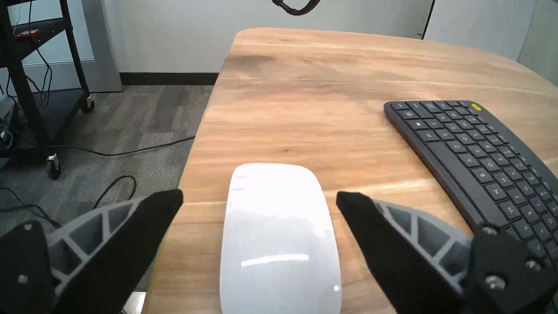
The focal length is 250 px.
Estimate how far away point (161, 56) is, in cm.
182.2
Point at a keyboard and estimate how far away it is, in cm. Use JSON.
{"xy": [493, 177], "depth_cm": 16.5}
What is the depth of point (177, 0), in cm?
161.4
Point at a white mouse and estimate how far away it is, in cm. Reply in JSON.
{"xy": [279, 267], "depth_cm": 11.3}
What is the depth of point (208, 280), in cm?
11.7
